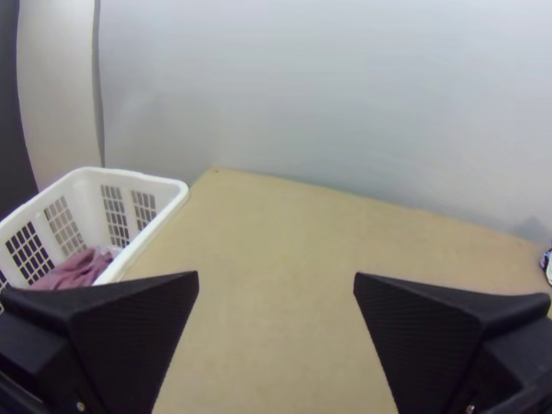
### Estimate the depth separation of the surface at (186, 143) relative to the surface at (299, 307). Reply in plain English.
Seen from the camera, the surface at (186, 143) lies further off than the surface at (299, 307) by about 0.294 m.

### Distance of the surface at (172, 343) from the lens? Reply in plain English.
The surface at (172, 343) sits 0.079 m from the camera.

### whether the surface at (421, 50) is farther from the viewer than the surface at (176, 73)
Yes or no?
no

### Estimate the camera's range to the surface at (66, 234). Reply in plain English.
The surface at (66, 234) has a depth from the camera of 0.554 m.

